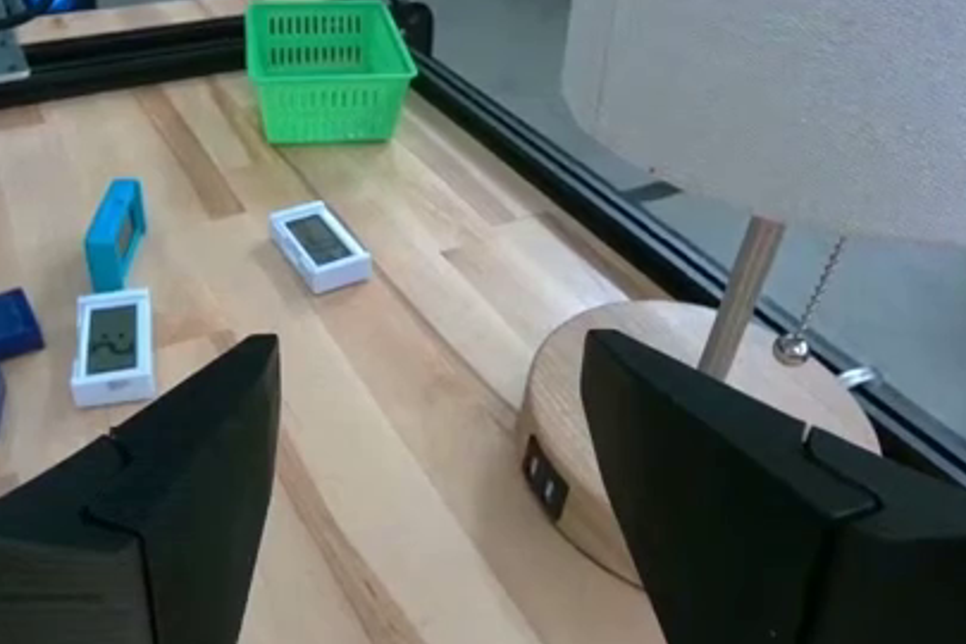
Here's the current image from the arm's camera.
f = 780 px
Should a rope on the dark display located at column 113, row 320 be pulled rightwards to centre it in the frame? yes
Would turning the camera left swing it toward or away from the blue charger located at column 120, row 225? toward
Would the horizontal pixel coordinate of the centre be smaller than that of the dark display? no
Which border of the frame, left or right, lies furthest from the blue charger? right
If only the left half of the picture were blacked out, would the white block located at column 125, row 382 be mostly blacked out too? yes
